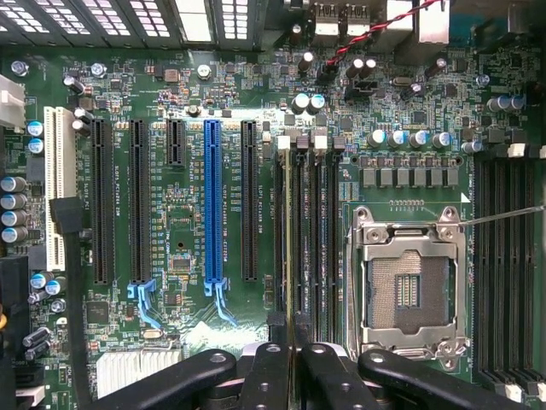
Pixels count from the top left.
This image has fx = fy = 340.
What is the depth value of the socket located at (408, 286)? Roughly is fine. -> Around 0.20 meters
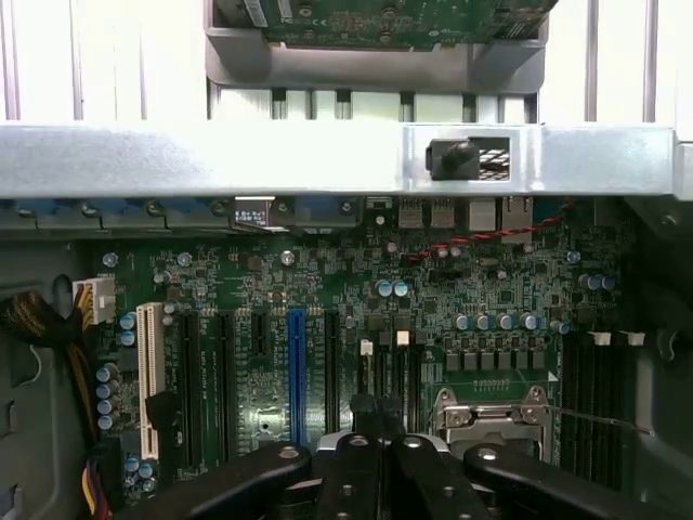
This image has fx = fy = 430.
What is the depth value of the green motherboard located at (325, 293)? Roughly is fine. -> Around 0.25 meters
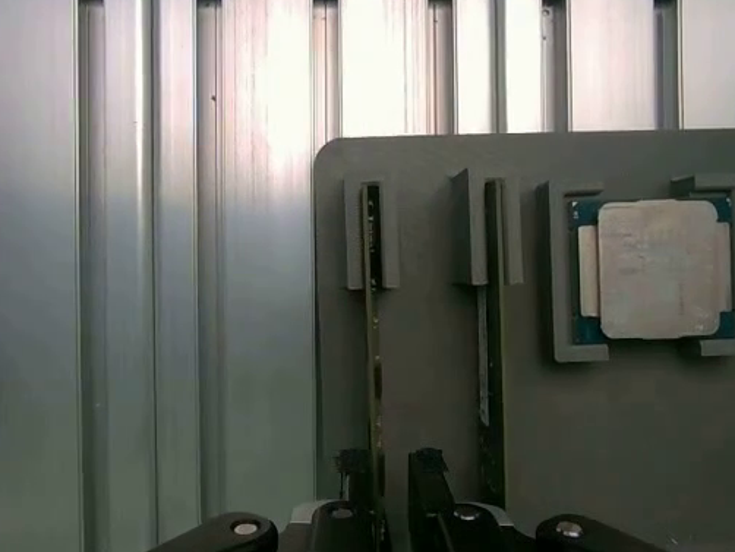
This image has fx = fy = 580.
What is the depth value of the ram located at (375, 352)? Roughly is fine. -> Around 0.18 meters
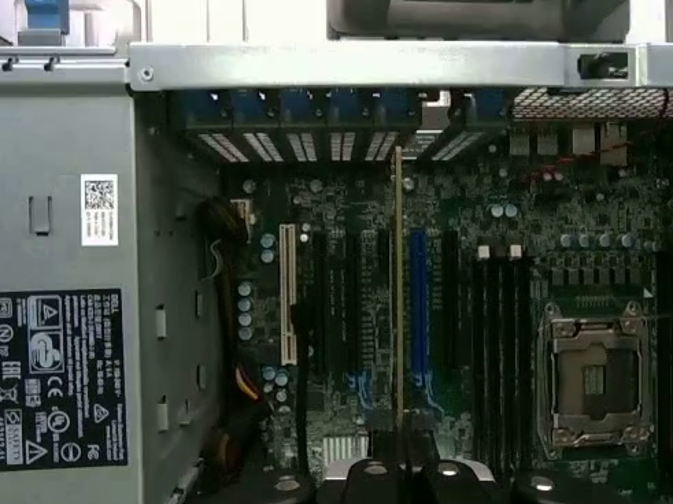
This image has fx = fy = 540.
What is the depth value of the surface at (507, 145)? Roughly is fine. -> Around 0.33 meters
